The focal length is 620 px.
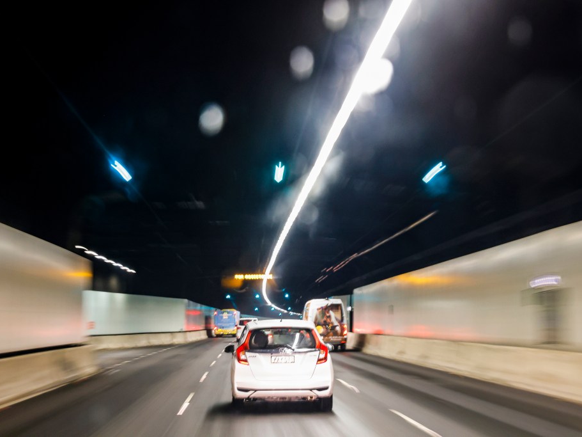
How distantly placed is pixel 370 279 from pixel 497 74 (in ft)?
138

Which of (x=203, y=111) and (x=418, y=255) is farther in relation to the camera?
(x=418, y=255)

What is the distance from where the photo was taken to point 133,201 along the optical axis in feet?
73.0

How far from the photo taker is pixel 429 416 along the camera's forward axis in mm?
11015

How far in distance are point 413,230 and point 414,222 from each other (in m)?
1.88

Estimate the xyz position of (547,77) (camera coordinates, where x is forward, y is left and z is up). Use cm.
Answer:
(1215, -499, 274)

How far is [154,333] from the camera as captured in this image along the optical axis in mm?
46476

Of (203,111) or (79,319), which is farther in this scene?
(79,319)

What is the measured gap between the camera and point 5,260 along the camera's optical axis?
46.0ft

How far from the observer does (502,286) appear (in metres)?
18.6

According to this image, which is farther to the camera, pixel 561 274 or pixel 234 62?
pixel 561 274

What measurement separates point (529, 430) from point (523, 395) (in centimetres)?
523

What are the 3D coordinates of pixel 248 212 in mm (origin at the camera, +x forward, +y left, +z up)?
(24852, 1695, 256)

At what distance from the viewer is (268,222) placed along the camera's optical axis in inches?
1065

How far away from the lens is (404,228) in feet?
97.7

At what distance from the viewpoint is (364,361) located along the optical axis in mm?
26863

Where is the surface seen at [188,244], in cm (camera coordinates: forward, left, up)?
(3370, 561, -143)

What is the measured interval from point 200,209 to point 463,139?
1179 cm

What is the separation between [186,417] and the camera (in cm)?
1087

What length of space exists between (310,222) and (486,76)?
53.7ft

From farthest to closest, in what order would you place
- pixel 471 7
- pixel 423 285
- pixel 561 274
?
pixel 423 285
pixel 561 274
pixel 471 7

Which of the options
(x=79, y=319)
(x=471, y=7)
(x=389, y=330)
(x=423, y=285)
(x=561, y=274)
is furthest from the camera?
(x=389, y=330)

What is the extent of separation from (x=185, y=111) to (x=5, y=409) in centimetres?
703
